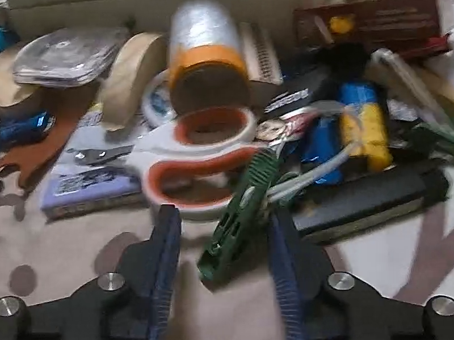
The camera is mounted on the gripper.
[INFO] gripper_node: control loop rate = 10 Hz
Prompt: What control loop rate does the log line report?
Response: 10 Hz

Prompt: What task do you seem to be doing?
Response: I seem to be picking up or placing a green clip by a pile of assorted items.

Prompt: How long would the green clip @ 238,212 be if I held it up to a ruler?
Response: 0.055 m

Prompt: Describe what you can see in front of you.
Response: A cluttered pile of small household items sits on a pale surface with darker spots, including rolls of tape, scissors with white and orange handles, and various packets and tools. Two dark gripper fingers reach in from the bottom of the view, with a green clip between them.

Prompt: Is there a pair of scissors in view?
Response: Yes, there is.

